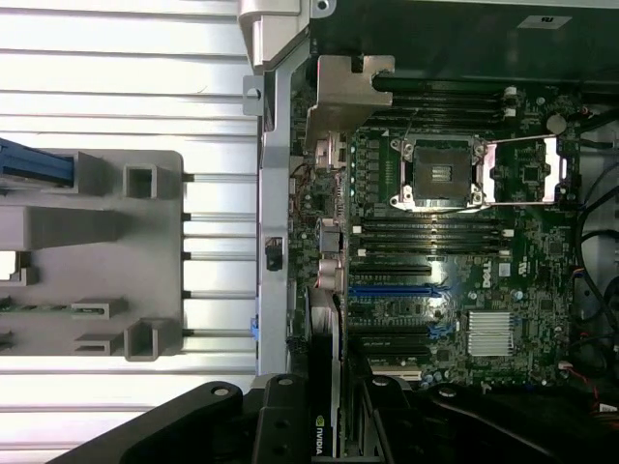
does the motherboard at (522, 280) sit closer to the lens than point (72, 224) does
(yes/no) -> no
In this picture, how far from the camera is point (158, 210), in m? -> around 0.380 meters
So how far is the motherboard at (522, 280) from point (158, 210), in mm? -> around 373 millimeters
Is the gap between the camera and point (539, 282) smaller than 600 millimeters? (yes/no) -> yes
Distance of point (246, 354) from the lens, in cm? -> around 39.3 centimeters
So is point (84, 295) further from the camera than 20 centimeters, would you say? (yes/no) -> yes
